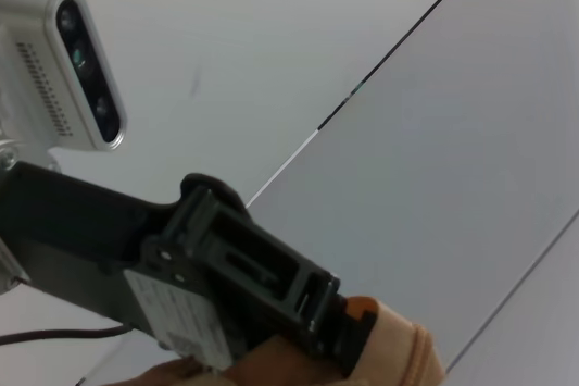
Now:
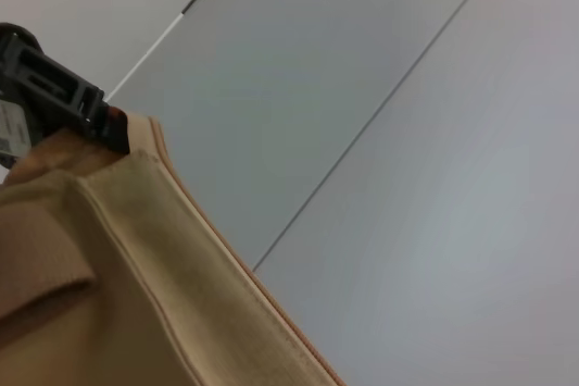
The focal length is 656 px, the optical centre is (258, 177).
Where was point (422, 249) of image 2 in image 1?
out of view
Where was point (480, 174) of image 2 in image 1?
out of view
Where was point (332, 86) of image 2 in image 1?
[500, 222]
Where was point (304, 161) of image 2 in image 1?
[467, 308]
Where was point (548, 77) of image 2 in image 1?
out of view
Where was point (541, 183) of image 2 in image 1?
out of view
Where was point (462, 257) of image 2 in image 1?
out of view
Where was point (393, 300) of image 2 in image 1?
out of view
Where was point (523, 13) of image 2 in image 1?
out of view
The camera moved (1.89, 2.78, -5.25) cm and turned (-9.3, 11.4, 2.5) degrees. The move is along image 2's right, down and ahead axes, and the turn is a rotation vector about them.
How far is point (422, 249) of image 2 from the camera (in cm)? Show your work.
Same point in image 1: out of view, so can't triangulate
Estimated depth ≈ 53.6 cm
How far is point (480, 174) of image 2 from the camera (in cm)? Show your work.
Same point in image 1: out of view, so can't triangulate
Estimated depth ≈ 54.3 cm
